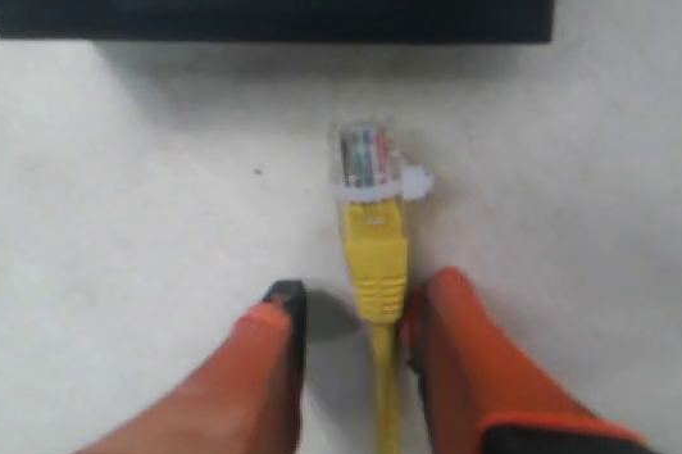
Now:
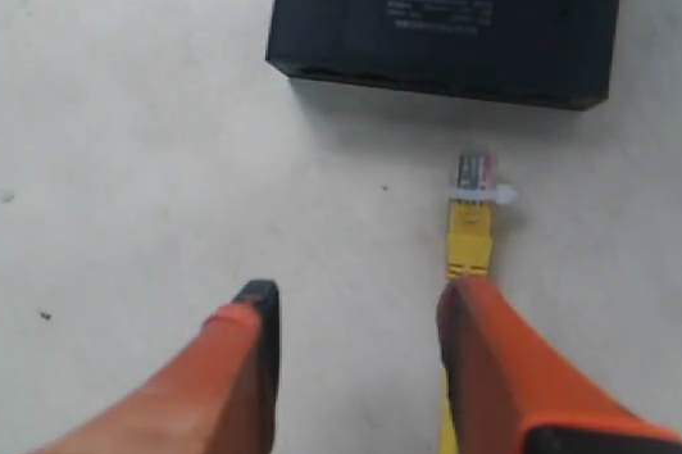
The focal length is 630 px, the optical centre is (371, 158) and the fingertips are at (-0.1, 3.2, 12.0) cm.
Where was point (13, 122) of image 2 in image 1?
out of view
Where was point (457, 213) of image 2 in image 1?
[352, 217]
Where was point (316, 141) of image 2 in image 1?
[147, 117]
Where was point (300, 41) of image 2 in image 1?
[42, 3]
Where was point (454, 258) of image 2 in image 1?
[359, 271]
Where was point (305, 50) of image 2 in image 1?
[55, 17]
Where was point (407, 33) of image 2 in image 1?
out of view
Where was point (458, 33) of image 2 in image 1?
out of view
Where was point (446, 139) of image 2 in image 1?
[328, 92]
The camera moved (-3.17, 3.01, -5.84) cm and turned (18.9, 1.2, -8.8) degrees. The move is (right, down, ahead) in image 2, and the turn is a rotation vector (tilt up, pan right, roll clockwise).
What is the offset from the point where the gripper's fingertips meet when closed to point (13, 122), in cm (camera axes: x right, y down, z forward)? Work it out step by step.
Same point in image 1: out of view, so can't triangulate
Depth by eye ≈ 18.9 cm
Right of the camera = (x - centre x) × depth / focal length = (13 - 371) × 18.9 / 630 = -10.7 cm
Down from the camera = (y - centre y) × depth / focal length = (122 - 158) × 18.9 / 630 = -1.1 cm
Offset = (right, down, depth) - fingertips = (-10.7, -1.1, 18.9) - (-0.1, 3.2, 12.0) = (-10.6, -4.3, 6.9) cm
Between the fingers? no
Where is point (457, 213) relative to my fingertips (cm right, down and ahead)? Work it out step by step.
Same point in image 1: (352, 217)
Lens distortion: small
Without the rotation = (352, 217) rotated by (-18.9, -1.2, 8.8) degrees = (310, 436)
Shift in y = 436 - 213 = 223 px
Pixels from centre = 436 - 158 = 278 px
Depth = (focal length × move down - pixels from centre × move ahead) / shift = (630 × 3.01 - 278 × (-5.84)) / 223 = (1896.3 - (-1623.52)) / 223 = 3519.82 / 223 = 15.8 cm
Right of the camera = (x - centre x) × depth / focal length = (457 - 371) × 15.8 / 630 = 2.2 cm
Down from the camera = (y - centre y) × depth / focal length = (213 - 158) × 15.8 / 630 = 1.4 cm
Offset = (right, down, depth) - fingertips = (2.2, 1.4, 15.8) - (-0.1, 3.2, 12.0) = (2.3, -1.8, 3.8) cm
Between the fingers? no
